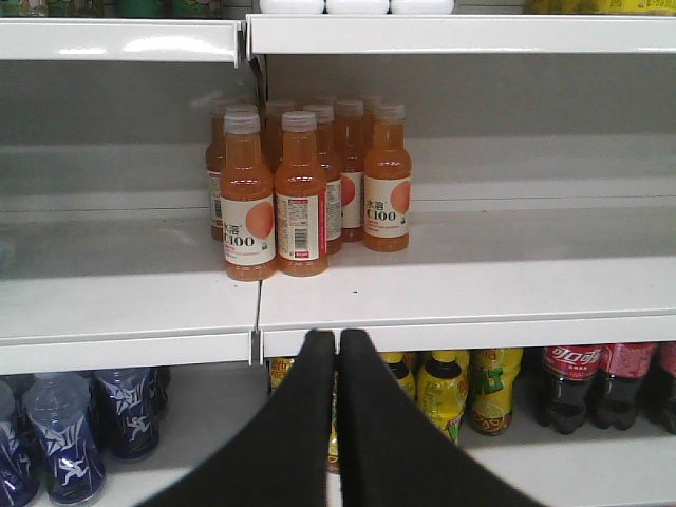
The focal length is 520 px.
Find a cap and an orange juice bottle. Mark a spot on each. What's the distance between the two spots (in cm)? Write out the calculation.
Cap: at (297, 120), depth ≈ 59.7 cm
Orange juice bottle: at (388, 161), depth ≈ 68.8 cm
Difference across the image ≈ 11.7 cm
Depth difference = 68.8 − 59.7 = 9.1 cm
Straight-line distance = √(difference across the image² + depth difference²) = √(11.7² + 9.1²) = 14.8 cm
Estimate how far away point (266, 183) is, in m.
0.61
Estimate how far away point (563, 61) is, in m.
0.81
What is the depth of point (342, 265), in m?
0.69
